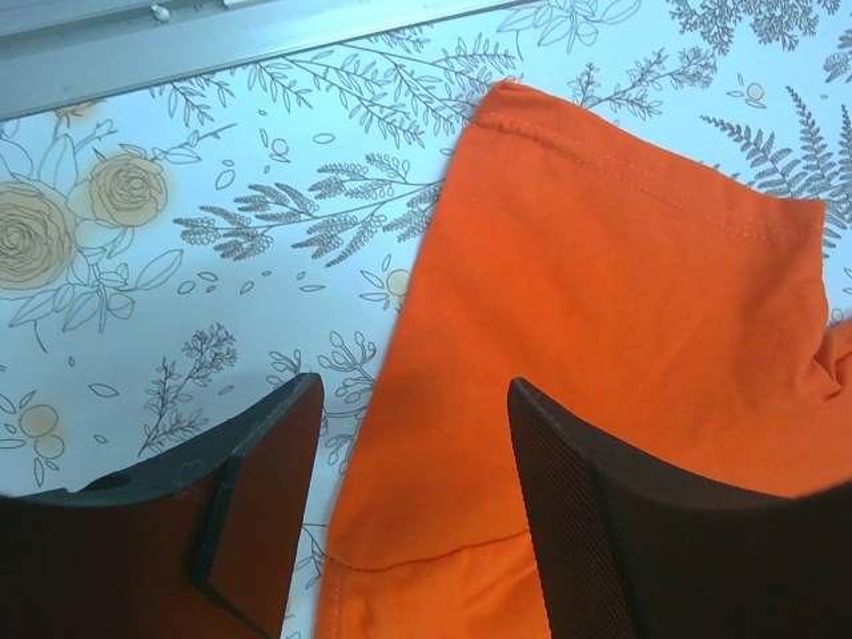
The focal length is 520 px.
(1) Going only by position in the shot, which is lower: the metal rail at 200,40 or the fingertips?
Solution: the fingertips
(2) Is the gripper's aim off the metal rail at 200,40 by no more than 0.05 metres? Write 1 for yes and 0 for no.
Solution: 0
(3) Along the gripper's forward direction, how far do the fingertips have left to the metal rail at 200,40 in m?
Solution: 0.129
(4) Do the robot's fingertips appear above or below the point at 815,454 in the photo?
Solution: above
